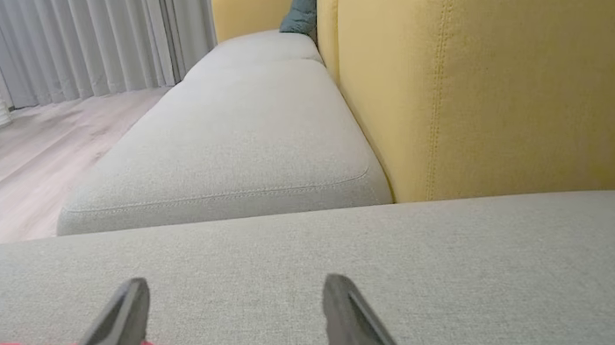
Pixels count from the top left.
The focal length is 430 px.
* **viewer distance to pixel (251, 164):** 718 mm.
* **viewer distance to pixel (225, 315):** 317 mm.
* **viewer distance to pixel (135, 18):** 3656 mm.
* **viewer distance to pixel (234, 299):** 336 mm.
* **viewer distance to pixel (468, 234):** 420 mm.
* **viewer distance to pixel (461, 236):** 417 mm.
